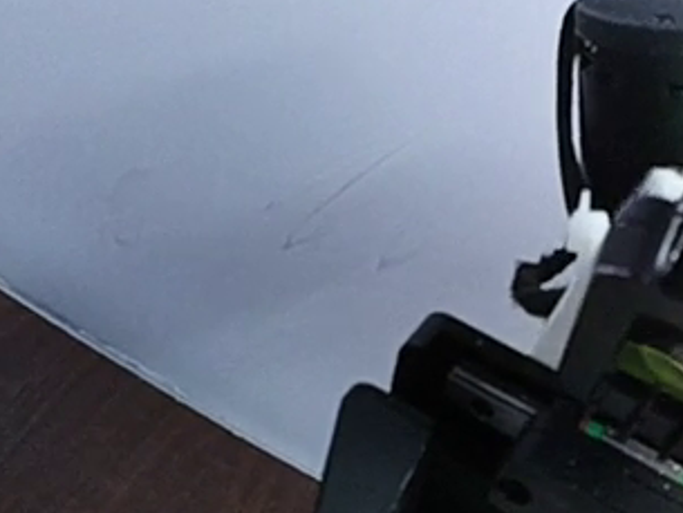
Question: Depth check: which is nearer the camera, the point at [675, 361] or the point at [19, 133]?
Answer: the point at [675, 361]

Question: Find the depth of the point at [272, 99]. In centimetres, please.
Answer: 55.2 centimeters

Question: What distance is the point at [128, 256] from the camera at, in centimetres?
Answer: 62.4 centimeters

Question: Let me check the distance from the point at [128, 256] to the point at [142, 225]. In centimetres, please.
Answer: 3.3 centimeters

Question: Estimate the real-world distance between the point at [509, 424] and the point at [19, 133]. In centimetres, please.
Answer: 57.5 centimeters

